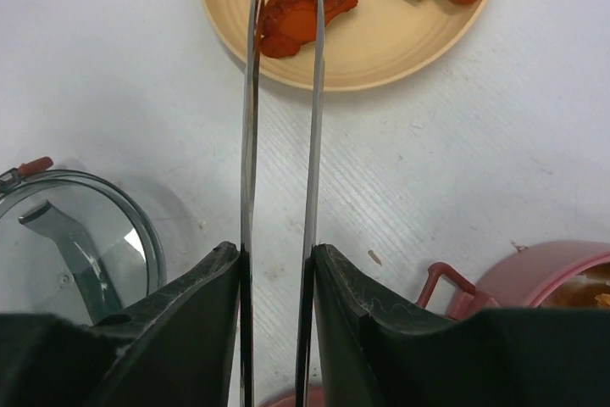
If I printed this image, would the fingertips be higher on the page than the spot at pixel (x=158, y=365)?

Yes.

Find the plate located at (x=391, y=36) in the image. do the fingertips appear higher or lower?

Lower.

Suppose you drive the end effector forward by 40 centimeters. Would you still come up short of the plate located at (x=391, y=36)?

No.

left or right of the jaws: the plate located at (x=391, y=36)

Right.

